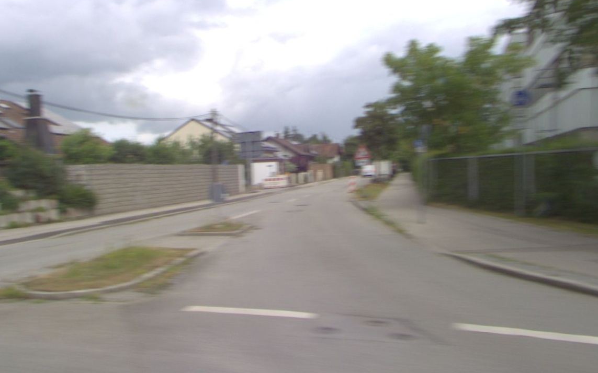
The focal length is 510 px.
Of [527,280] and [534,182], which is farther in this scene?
[534,182]

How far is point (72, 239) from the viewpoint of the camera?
14118 millimetres

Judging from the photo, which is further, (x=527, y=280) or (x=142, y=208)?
(x=142, y=208)

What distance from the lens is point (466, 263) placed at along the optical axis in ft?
29.7

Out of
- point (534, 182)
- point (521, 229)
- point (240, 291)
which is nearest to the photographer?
point (240, 291)

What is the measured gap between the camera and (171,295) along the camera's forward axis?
6934 millimetres

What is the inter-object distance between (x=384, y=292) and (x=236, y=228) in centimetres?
856

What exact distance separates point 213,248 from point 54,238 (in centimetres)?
579

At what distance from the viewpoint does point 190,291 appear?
23.1 feet

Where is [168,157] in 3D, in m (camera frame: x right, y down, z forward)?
(-7.53, -1.59, 29.21)

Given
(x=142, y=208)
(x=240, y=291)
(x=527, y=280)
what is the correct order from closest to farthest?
(x=240, y=291) < (x=527, y=280) < (x=142, y=208)

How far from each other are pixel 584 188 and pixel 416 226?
400 centimetres

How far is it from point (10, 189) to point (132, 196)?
22.2ft

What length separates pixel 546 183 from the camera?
45.8 ft

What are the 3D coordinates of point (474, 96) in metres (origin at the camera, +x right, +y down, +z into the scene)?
(6.26, -3.11, 19.18)

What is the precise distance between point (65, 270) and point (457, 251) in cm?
729

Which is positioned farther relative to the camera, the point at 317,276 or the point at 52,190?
the point at 52,190

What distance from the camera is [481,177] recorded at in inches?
676

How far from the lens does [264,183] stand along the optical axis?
5006cm

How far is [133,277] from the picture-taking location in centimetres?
777

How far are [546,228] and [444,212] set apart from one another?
5320 millimetres

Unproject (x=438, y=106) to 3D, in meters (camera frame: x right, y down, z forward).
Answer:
(5.23, -2.92, 20.07)

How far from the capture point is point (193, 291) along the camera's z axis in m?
7.04
